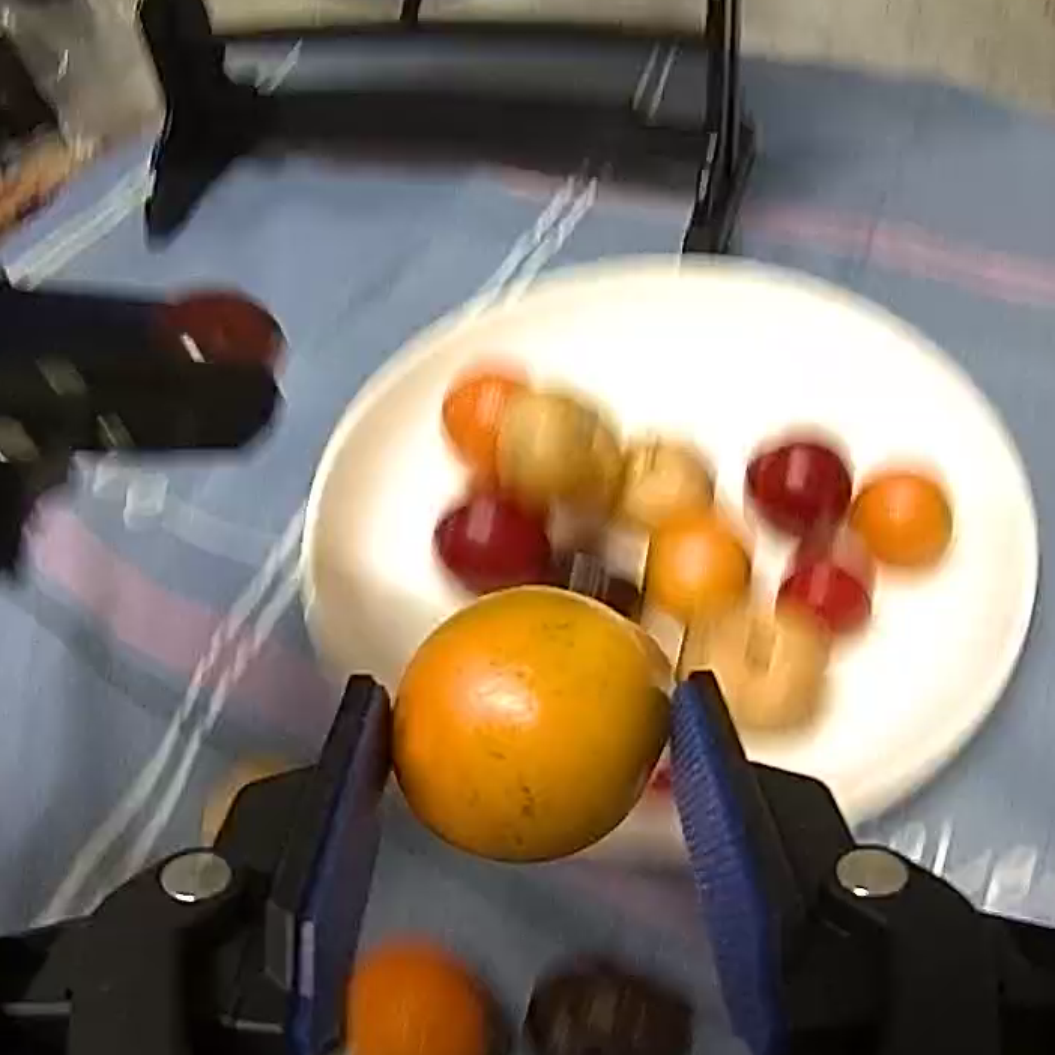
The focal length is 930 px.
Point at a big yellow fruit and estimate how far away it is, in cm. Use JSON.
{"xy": [529, 716], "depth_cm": 10.5}
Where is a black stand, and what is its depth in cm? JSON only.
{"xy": [203, 71], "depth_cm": 52.6}
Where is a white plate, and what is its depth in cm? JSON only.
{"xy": [720, 356], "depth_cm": 38.0}
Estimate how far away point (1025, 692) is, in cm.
26.9
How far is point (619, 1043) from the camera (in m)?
0.202
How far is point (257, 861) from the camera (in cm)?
8.2
